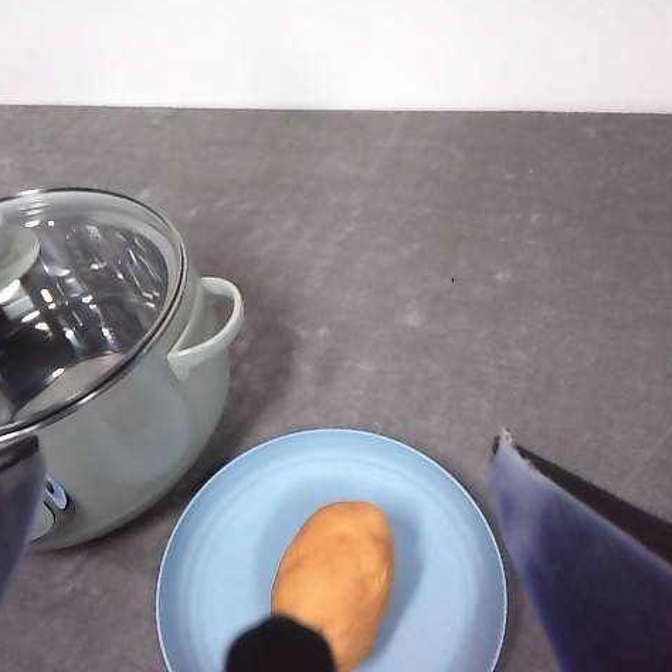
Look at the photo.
how far left-right is the plate at x=445, y=621 relative to the hand
(Unit: cm) Use signs: + is right.
10.0
how far left-right is the potato at x=335, y=573 relative to the hand
(Unit: cm) Count right as positive.
3.5
Moving forward 30 cm along where it's aimed, does the hand stay short of the potato at x=335, y=573?
No
How far in front of the tool tip does the plate at x=445, y=621 sit along the gripper's pointing direction, ignoring sideways offset (cm)?
16.2
